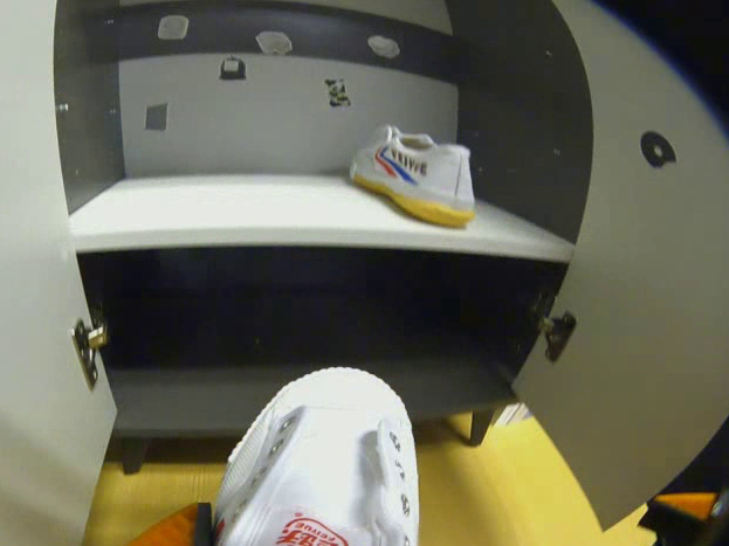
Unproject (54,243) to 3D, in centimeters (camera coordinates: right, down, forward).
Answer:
(-18.3, -2.9, 17.0)

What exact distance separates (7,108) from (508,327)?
1.729 feet

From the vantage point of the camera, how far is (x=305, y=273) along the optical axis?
56.1 cm

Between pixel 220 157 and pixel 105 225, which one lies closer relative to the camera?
pixel 105 225

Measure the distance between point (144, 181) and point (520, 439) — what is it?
0.683 m

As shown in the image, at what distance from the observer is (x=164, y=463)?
34.5 centimetres

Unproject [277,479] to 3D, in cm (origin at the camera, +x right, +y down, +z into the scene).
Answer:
(-2.3, 7.6, 10.2)

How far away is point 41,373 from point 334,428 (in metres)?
0.165

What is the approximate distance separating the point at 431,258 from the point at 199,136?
0.407m

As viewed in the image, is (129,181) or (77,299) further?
(129,181)

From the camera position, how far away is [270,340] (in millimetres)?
434

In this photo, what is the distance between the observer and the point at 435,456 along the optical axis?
0.460 meters

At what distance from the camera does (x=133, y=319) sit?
0.417 metres

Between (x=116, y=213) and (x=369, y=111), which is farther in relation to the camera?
(x=369, y=111)

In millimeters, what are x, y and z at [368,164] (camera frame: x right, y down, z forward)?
(12, -134, 399)

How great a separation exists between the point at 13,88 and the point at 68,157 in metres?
0.129

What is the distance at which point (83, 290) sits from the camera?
0.701 feet

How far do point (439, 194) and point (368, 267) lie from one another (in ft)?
1.011

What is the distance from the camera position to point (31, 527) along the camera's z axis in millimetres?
89

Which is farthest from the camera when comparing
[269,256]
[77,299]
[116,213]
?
[269,256]

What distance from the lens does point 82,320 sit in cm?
20.6

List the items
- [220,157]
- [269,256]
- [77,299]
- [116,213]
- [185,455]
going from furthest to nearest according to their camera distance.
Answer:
[269,256] > [220,157] > [185,455] > [116,213] > [77,299]

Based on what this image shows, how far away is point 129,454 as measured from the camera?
1.025 feet
